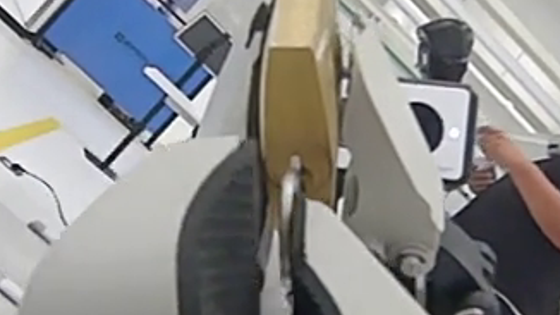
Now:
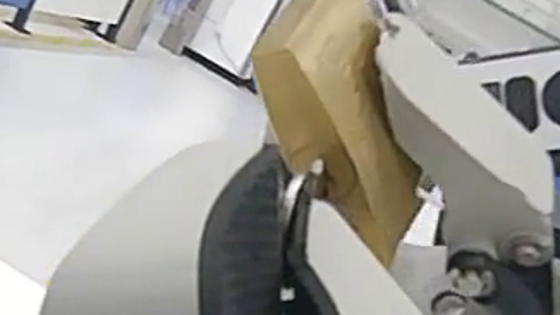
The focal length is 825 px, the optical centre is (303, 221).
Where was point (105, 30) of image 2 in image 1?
out of view
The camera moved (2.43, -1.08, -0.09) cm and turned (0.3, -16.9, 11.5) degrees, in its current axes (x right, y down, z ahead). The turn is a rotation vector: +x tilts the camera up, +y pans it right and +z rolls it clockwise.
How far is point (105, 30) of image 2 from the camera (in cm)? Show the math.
Match in image 1: out of view, so can't triangulate
Estimated depth ≈ 550.4 cm
